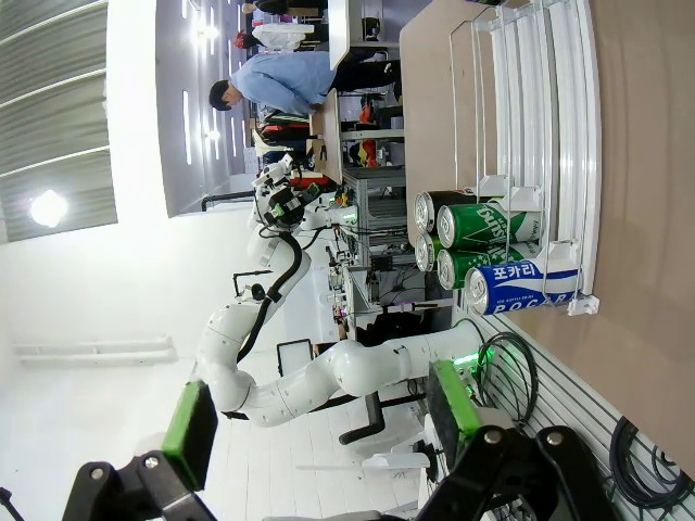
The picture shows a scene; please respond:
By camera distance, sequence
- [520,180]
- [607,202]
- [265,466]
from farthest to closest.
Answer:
[265,466], [520,180], [607,202]

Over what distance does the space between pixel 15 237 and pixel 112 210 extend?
139.6 cm

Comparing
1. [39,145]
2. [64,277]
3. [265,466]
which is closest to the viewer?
[265,466]

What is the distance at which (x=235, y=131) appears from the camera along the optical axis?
19.484 feet

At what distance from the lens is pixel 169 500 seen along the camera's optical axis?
8.7 centimetres

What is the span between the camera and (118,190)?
3.652m

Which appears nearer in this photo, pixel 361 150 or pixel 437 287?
pixel 437 287

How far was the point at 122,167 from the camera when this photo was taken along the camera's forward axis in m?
3.589

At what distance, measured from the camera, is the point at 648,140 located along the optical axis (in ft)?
0.922

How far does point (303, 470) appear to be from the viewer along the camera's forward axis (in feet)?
8.876

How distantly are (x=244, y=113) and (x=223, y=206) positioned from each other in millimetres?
2330

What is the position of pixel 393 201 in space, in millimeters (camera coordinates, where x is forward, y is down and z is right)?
(2887, -509, 337)

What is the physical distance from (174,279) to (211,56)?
10.601ft

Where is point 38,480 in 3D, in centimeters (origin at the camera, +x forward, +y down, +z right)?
(221.9, 179.8, -264.3)

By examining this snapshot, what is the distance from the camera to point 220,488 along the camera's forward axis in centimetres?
245.0

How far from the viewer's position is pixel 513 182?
1.730 feet

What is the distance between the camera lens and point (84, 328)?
3947mm

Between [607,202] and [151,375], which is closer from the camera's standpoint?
[607,202]

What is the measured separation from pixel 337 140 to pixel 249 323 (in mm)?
1491

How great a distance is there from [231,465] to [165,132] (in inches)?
132.24

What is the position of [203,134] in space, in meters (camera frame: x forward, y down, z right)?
(4.977, -1.881, -2.011)

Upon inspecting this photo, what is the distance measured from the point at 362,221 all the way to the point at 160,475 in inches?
96.28

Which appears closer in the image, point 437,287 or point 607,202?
point 607,202
